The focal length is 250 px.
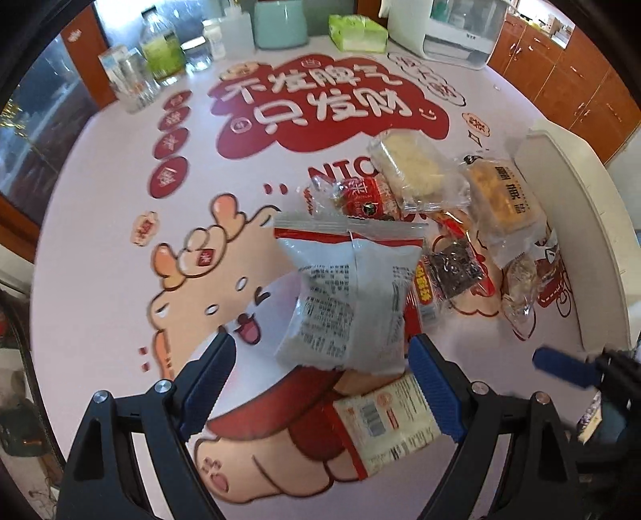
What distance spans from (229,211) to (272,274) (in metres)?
0.075

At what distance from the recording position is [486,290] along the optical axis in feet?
0.614

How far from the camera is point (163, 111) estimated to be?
0.913 feet

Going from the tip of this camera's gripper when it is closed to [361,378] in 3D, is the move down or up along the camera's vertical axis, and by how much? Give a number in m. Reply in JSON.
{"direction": "down", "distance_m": 0.043}

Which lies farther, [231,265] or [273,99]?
[273,99]

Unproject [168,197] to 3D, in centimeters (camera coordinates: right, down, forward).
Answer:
(-15.8, -7.7, 21.6)

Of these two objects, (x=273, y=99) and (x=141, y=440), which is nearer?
(x=141, y=440)

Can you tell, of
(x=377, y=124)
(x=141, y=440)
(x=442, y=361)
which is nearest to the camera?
(x=442, y=361)

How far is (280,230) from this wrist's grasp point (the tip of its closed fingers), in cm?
6.4

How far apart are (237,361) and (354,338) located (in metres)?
0.097

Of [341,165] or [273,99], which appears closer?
[341,165]

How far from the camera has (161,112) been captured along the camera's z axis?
0.910ft

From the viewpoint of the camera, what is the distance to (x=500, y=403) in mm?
58

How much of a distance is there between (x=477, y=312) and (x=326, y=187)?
0.573ft

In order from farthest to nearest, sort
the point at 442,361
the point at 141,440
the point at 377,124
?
the point at 377,124
the point at 141,440
the point at 442,361

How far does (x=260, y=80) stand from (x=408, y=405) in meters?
0.449

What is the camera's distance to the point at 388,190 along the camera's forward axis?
181 mm

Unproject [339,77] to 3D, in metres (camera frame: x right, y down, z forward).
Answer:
(0.032, -0.304, 0.297)

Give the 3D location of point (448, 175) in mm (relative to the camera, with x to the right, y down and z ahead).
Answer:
(113, -84, 182)

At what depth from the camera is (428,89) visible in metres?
0.299

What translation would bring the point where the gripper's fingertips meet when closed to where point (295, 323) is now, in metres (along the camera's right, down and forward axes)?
(-0.013, -0.005, 0.006)

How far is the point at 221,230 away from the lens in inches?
7.99

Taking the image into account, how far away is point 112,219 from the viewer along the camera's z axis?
8.24 inches

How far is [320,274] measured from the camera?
0.127 metres

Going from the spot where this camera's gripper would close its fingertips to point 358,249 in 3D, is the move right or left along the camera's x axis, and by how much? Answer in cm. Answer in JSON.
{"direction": "right", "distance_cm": 2.2}

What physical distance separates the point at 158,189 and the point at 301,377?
0.795 ft

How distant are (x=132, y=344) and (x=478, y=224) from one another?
13.04 inches
